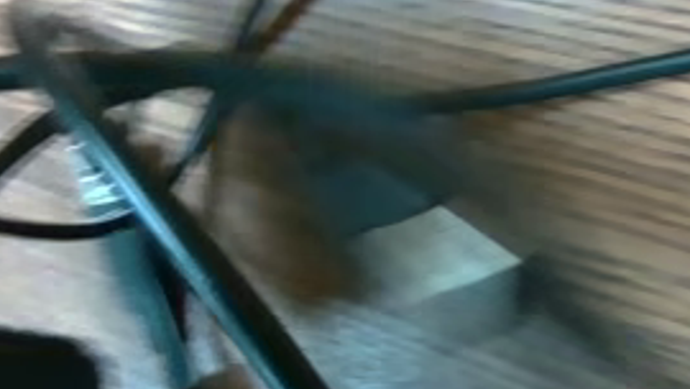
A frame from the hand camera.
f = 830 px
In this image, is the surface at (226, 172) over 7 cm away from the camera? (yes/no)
yes

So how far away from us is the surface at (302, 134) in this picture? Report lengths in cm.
16.6 cm

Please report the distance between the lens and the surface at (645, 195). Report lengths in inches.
5.0 in

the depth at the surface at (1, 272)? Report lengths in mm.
231 mm

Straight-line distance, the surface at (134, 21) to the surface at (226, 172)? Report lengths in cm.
3.8 cm

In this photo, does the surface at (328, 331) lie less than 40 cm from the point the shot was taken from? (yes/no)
yes

